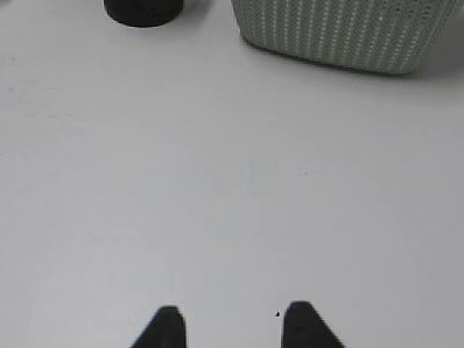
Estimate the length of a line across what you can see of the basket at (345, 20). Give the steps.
Actual span ≈ 16.9 cm
Edges: (238, 23), (447, 23)
Span in the image = 447 − 238 = 209 px
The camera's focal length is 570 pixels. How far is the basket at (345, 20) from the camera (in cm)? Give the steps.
Distance from the camera = focal length × actual span / span in the image = 570 × 16.9 / 209 = 46.1 cm
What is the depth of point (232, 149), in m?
0.438
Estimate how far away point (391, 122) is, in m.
0.459
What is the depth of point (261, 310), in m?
0.360
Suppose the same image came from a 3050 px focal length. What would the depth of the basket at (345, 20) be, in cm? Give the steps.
Distance from the camera = focal length × actual span / span in the image = 3050 × 16.9 / 209 = 246.6 cm
